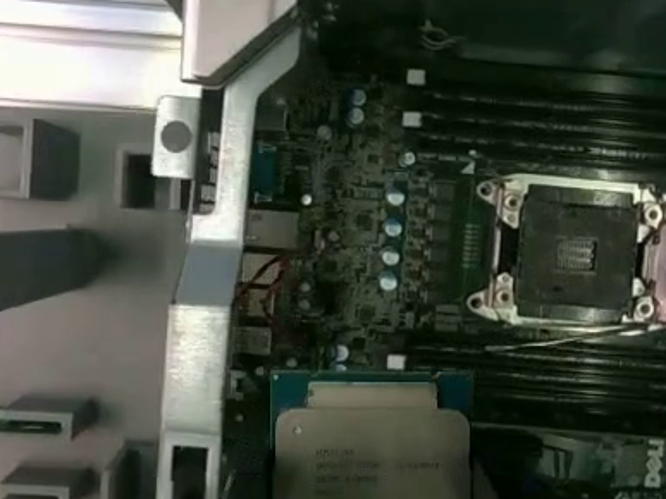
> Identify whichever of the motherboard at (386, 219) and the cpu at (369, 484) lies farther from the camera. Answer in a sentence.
The motherboard is further away.
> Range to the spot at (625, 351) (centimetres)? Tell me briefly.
34.2 cm, roughly.
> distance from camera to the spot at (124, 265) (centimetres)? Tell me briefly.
35.0 cm from the camera.
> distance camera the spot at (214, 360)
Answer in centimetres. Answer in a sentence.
The spot at (214, 360) sits about 18.9 cm away.
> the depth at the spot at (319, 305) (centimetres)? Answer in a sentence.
The depth is 34.0 cm.
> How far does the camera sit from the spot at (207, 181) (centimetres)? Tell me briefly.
Depth: 20.3 cm.
